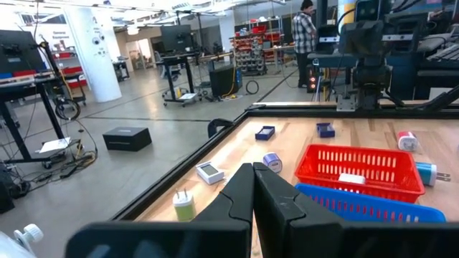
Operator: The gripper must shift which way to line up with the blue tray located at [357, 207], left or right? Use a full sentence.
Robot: With respect to the fingers, the blue tray located at [357, 207] is located on the right.
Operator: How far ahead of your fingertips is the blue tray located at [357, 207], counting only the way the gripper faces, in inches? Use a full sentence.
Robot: In the pointing direction, the distance still to close between the jaws and the blue tray located at [357, 207] is 5.3 inches.
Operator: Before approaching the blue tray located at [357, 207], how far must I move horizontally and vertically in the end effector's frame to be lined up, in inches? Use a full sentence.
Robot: The alignment correction needed for the blue tray located at [357, 207] in the end effector's frame is 5.6 inches right and 5.0 inches down.
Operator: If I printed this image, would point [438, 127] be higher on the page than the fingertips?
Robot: Yes.
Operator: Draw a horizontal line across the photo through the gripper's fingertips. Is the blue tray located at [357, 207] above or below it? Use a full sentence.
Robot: The blue tray located at [357, 207] appears below the gripper's fingertips in the photo.
